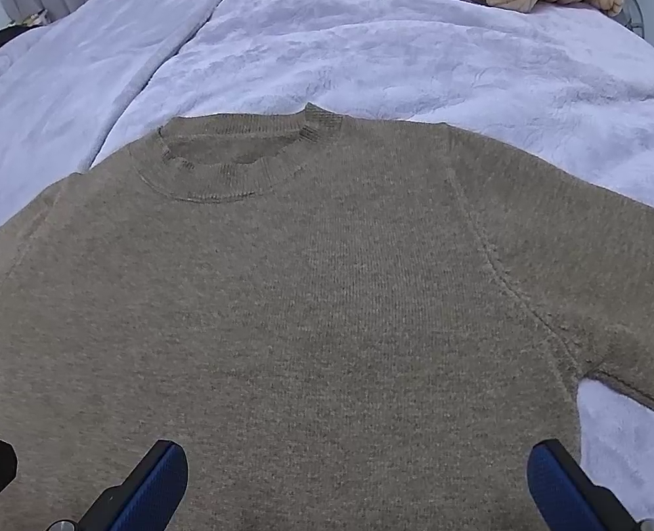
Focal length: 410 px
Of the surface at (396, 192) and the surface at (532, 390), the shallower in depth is the surface at (532, 390).
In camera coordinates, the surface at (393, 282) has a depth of 215 mm.
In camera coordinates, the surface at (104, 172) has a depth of 302 mm.
